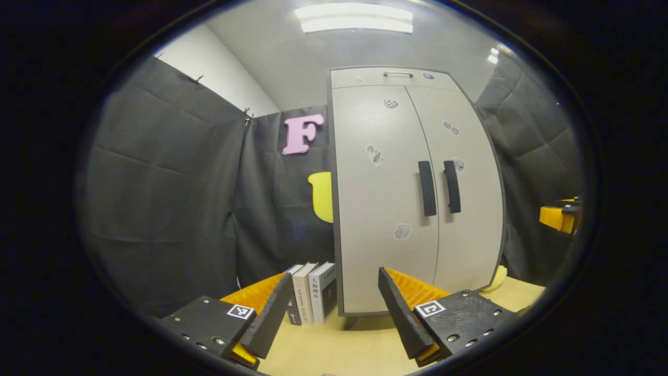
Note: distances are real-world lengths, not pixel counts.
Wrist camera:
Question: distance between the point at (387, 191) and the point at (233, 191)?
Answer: 36.6 in

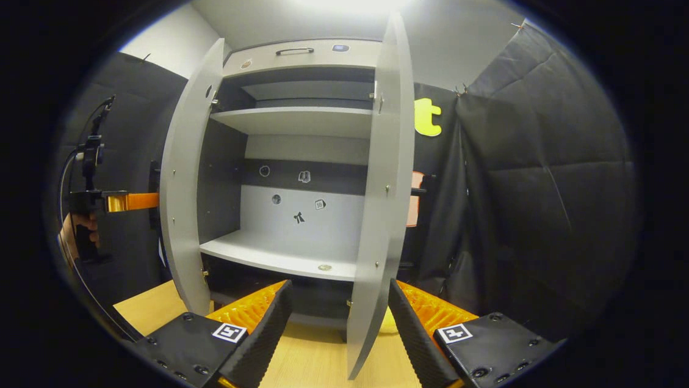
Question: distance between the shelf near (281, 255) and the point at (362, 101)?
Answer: 27.1 in

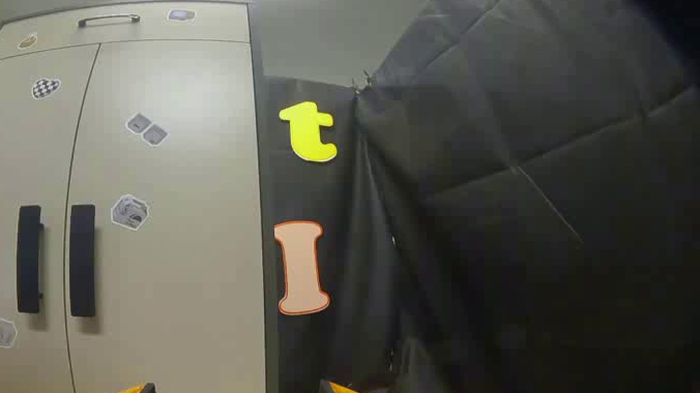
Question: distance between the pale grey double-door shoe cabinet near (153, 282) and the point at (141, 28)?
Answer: 19.0 in

